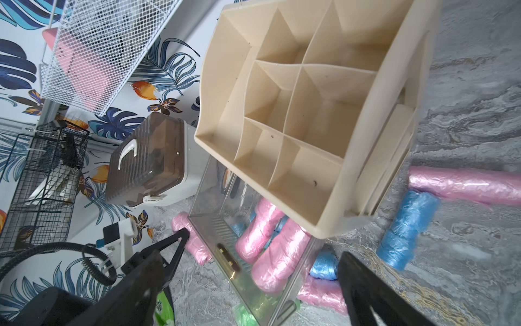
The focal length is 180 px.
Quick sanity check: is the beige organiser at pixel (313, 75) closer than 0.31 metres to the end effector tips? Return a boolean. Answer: true
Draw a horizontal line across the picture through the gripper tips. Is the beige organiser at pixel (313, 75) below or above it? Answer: above
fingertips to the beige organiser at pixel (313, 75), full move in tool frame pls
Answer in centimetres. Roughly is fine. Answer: 5 centimetres to the right, 8 centimetres up and 9 centimetres forward
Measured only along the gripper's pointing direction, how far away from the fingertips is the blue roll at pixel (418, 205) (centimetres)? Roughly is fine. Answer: about 14 centimetres
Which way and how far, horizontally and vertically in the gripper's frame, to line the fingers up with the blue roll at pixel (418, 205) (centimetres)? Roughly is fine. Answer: 24 centimetres to the right and 8 centimetres down
